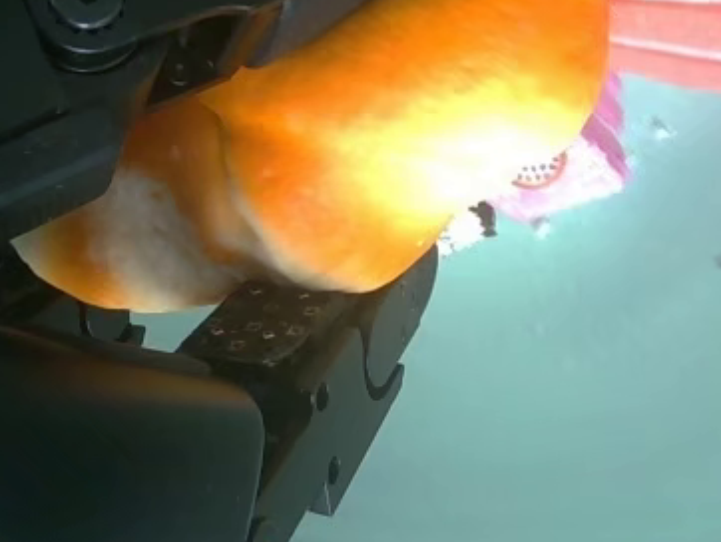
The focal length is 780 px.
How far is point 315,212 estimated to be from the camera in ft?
0.359

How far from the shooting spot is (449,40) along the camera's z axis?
0.103 metres

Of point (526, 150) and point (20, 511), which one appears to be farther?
point (526, 150)

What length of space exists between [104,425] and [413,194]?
0.061m

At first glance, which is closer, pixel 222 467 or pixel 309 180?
pixel 222 467

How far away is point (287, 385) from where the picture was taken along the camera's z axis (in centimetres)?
10.0

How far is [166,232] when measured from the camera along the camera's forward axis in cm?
11.1

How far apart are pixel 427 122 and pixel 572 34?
0.084 ft

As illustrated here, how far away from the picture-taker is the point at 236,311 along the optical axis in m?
0.112

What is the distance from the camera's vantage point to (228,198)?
0.110 m

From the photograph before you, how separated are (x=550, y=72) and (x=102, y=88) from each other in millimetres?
63

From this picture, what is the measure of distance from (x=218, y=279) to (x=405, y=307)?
32mm

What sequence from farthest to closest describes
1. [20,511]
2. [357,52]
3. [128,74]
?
[357,52] > [128,74] > [20,511]

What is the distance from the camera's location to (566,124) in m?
0.114

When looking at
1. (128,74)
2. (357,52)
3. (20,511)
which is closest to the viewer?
(20,511)

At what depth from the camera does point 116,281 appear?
0.112 meters

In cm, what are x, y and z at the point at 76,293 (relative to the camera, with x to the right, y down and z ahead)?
(-4.2, 0.3, 11.2)

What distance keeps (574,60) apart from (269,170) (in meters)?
0.046

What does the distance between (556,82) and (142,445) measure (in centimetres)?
7.5

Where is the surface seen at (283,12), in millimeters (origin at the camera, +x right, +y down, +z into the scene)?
(-9, -30, 87)

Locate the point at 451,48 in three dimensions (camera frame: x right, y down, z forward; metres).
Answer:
(0.012, -0.030, 0.103)

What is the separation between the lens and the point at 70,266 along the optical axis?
0.360 feet

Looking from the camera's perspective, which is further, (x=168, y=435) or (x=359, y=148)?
(x=359, y=148)
